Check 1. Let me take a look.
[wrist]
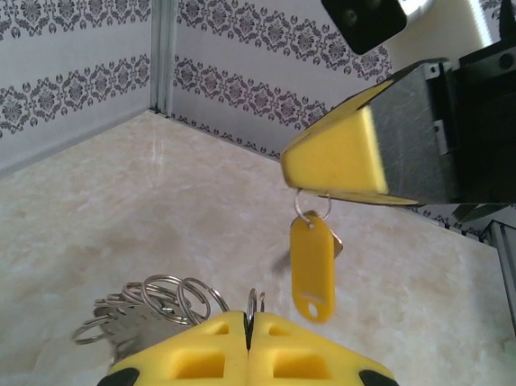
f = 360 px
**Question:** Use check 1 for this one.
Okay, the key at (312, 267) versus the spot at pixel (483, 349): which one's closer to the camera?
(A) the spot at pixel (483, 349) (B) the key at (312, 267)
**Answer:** (B) the key at (312, 267)

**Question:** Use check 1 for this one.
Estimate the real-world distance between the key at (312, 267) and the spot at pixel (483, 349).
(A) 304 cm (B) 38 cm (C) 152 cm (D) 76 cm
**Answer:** (B) 38 cm

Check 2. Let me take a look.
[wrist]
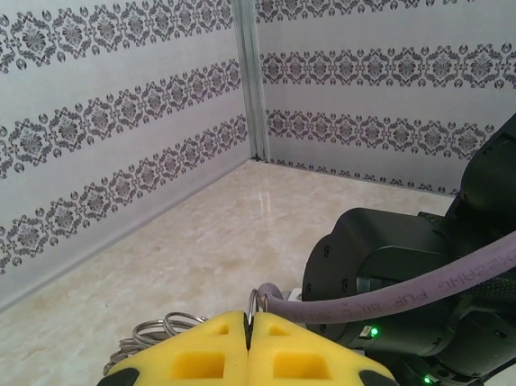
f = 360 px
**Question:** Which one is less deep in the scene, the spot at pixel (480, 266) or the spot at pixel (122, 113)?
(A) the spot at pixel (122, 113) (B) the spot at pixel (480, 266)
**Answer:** (B) the spot at pixel (480, 266)

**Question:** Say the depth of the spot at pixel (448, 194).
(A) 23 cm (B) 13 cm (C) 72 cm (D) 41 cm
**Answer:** (C) 72 cm

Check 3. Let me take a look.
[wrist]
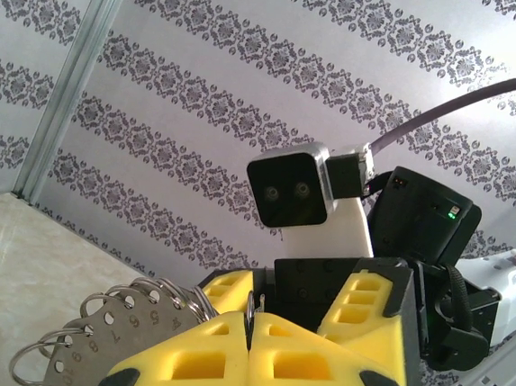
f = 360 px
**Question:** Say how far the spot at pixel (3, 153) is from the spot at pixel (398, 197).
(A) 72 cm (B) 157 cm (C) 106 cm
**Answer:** (A) 72 cm

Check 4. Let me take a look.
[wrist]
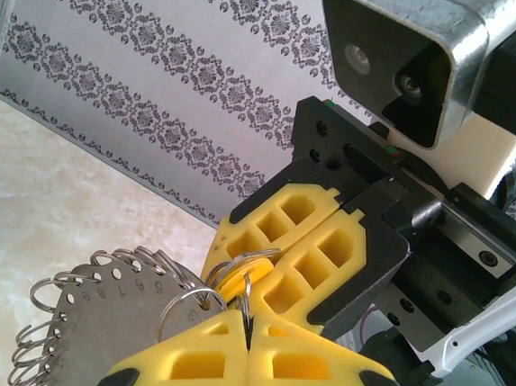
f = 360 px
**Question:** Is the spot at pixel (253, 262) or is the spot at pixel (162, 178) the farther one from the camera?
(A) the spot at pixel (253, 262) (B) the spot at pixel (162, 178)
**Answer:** (B) the spot at pixel (162, 178)

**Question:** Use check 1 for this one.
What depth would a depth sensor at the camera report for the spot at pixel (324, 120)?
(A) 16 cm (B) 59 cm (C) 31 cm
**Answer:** (A) 16 cm

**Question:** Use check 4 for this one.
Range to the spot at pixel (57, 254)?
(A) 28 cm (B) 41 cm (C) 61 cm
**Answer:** (B) 41 cm

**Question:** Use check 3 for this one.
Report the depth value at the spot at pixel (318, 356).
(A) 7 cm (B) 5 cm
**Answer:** (A) 7 cm

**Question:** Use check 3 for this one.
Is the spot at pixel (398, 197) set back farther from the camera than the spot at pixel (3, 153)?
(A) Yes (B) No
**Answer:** (B) No

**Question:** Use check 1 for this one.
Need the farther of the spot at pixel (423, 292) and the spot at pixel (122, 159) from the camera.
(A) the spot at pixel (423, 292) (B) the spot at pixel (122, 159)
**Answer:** (B) the spot at pixel (122, 159)

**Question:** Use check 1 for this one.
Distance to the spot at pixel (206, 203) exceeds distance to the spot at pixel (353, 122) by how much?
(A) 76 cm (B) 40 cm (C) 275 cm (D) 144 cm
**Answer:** (B) 40 cm

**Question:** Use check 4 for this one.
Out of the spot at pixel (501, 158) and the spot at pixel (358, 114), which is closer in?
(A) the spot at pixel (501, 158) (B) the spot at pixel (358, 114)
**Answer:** (A) the spot at pixel (501, 158)

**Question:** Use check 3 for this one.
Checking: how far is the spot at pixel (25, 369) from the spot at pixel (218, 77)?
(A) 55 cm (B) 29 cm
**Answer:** (A) 55 cm

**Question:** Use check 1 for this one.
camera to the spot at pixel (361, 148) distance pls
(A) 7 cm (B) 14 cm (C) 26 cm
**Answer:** (B) 14 cm

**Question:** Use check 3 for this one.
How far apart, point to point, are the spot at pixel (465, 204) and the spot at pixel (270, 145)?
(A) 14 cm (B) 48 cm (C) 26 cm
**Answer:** (B) 48 cm

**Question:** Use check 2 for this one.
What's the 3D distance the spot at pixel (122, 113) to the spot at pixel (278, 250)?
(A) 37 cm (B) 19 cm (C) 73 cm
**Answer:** (A) 37 cm

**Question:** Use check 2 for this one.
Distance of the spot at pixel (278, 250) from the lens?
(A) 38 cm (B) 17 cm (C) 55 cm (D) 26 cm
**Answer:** (C) 55 cm

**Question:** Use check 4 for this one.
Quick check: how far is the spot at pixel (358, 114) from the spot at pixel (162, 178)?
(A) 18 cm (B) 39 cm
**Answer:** (B) 39 cm

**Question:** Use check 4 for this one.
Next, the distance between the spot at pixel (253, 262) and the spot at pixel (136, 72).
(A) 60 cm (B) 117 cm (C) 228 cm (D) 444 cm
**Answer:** (A) 60 cm

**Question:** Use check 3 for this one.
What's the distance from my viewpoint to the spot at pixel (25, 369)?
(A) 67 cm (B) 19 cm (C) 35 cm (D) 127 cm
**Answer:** (C) 35 cm

